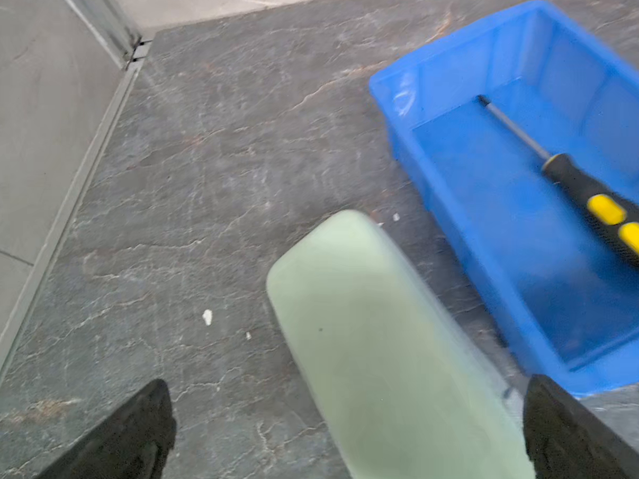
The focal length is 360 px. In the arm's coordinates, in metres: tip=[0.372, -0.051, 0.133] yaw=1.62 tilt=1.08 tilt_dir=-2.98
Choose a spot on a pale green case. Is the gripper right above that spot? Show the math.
Pale green case: at (369, 339)
Going straight down, the gripper lands at: (380, 435)
Gap right in the image ≈ -0.003 m
Gap up in the image ≈ 0.037 m
Image right, in the arm's axes = (cos(yaw), sin(yaw)) = (cos(1.62), sin(1.62)) = (-0.049, 0.999)
Image up, in the arm's axes = (-sin(yaw), cos(yaw)) = (-0.999, -0.049)
Move = gap right × image right + gap up × image up = -0.003 × (-0.049, 0.999) + 0.037 × (-0.999, -0.049) = (-0.037, -0.005) m
Goal = tip + move = (0.372, -0.051) + (-0.037, -0.005) = (0.335, -0.056) m
Distance to move = √((-0.037)² + (-0.005)²) = 0.037 m
Lined up (within 0.02 m)? 0.037 ≥ 0.02, so no
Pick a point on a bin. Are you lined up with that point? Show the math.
Bin: at (611, 86)
Going straight down, the gripper lands at: (380, 435)
Gap right in the image ≈ 0.150 m
Gap up in the image ≈ 0.162 m
Image right, in the arm's axes = (cos(yaw), sin(yaw)) = (cos(1.62), sin(1.62)) = (-0.049, 0.999)
Image up, in the arm's axes = (-sin(yaw), cos(yaw)) = (-0.999, -0.049)
Move = gap right × image right + gap up × image up = 0.150 × (-0.049, 0.999) + 0.162 × (-0.999, -0.049) = (-0.169, 0.142) m
Goal = tip + move = (0.372, -0.051) + (-0.169, 0.142) = (0.203, 0.091) m
Distance to move = √((-0.169)² + 0.142²) = 0.221 m
Lined up (within 0.02 m)? 0.221 ≥ 0.02, so no
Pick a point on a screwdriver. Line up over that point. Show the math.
Screwdriver: at (611, 213)
Going straight down, the gripper lands at: (380, 435)
Gap right in the image ≈ 0.135 m
Gap up in the image ≈ 0.097 m
Image right, in the arm's axes = (cos(yaw), sin(yaw)) = (cos(1.62), sin(1.62)) = (-0.049, 0.999)
Image up, in the arm's axes = (-sin(yaw), cos(yaw)) = (-0.999, -0.049)
Move = gap right × image right + gap up × image up = 0.135 × (-0.049, 0.999) + 0.097 × (-0.999, -0.049) = (-0.104, 0.130) m
Goal = tip + move = (0.372, -0.051) + (-0.104, 0.130) = (0.268, 0.079) m
Distance to move = √((-0.104)² + 0.130²) = 0.166 m
Lined up before moving (within 0.02 m)? 0.166 ≥ 0.02, so no
